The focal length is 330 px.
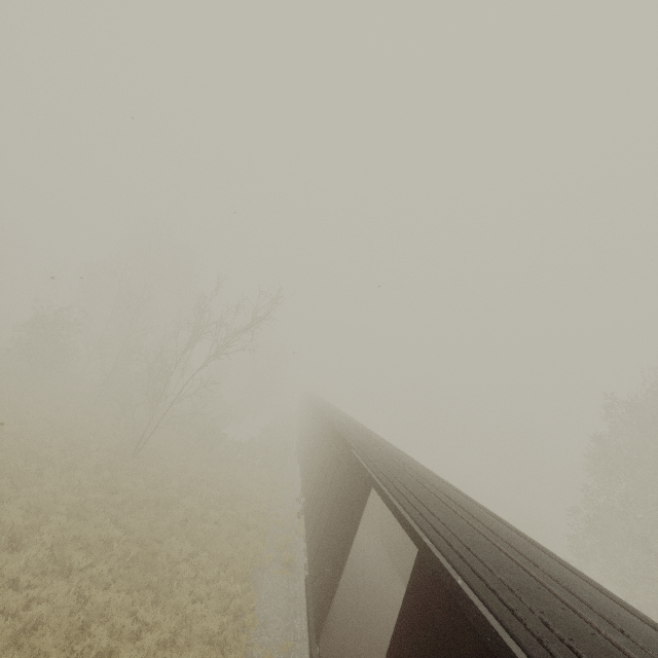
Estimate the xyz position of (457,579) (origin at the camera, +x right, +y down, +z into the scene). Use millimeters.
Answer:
(1353, 2647, 3479)

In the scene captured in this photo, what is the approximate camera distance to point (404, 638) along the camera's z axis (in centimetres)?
410

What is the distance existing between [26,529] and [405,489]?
989 centimetres

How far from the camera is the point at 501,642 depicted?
2680 millimetres

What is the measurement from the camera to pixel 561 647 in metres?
2.71

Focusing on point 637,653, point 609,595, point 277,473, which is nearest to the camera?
point 637,653

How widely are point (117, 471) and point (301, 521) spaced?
814 centimetres

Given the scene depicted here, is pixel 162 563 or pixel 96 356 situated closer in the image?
pixel 162 563

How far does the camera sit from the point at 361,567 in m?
10.7

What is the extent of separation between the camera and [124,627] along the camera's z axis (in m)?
7.19

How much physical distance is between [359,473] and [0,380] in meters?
22.3

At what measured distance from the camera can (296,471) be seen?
2370 cm

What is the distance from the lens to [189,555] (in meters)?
10.8

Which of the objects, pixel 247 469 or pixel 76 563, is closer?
pixel 76 563

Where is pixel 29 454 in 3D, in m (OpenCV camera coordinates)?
(-11.62, 4.88, 12.76)

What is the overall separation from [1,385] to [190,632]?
19281mm

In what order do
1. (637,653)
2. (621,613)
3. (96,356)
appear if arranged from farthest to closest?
(96,356)
(621,613)
(637,653)

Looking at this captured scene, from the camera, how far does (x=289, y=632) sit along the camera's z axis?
870 cm

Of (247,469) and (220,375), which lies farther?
(220,375)
